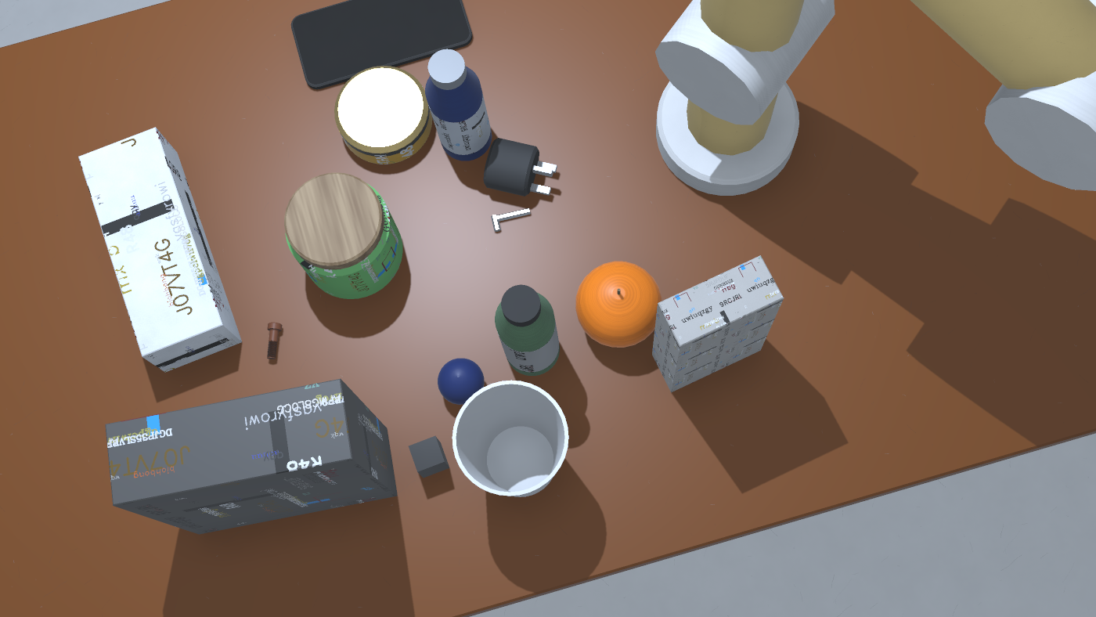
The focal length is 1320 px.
(1) Checking: how far is the block at pixel 428,456 from my camera right now?
Solution: approximately 1.093 metres
(2) Estimate the camera's range to the plug at pixel 515,168.
Solution: approximately 1.153 metres
(3) Need to know the nearer one: the spot at pixel 994,557 or the spot at pixel 733,398.
Solution: the spot at pixel 733,398
(4) Determine whether the can at pixel 383,114 is positioned at a distance of less than 0.7 metres from the camera. Write 1 for yes and 0 for no.
Solution: 0
(5) In the actual world, the jar at pixel 343,236 is how far from the can at pixel 383,114?
Solution: approximately 0.148 metres
(6) Depth to the spot at pixel 47,239, please.
Solution: approximately 1.199 metres
(7) What depth would a depth sensor at the camera report for the jar at pixel 343,236?
Solution: approximately 1.084 metres
